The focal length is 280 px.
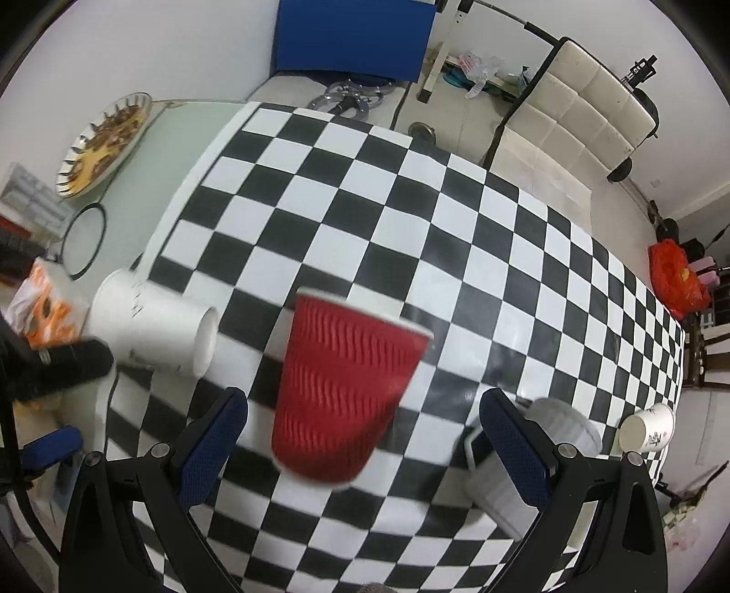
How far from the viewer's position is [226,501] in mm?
181

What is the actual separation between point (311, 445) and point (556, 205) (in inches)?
35.43

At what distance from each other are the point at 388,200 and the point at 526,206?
0.540ft

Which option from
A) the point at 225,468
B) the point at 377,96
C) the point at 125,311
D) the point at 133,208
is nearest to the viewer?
the point at 125,311

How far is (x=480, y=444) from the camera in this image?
0.208 m

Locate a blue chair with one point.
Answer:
[351, 32]

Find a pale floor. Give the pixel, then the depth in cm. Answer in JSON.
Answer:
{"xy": [456, 105], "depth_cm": 123.8}

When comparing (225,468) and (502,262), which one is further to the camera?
(502,262)

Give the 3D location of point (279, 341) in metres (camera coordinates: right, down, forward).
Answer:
(-0.064, 0.025, 0.212)

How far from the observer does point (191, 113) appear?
0.800 feet

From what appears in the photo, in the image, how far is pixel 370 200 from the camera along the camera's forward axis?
24.1cm

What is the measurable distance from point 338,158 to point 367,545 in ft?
1.199

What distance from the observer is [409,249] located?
0.238m

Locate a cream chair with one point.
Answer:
[588,119]

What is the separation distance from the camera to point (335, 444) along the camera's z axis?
0.471 ft

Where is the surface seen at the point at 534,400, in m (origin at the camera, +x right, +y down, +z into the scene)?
(0.168, 0.089, 0.228)

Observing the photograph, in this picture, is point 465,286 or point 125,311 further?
point 465,286

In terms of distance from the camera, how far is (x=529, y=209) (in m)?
0.266

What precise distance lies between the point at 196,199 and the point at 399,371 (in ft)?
0.786

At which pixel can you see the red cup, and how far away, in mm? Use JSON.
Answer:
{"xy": [342, 388], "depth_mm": 141}

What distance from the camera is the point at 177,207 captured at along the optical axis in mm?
219
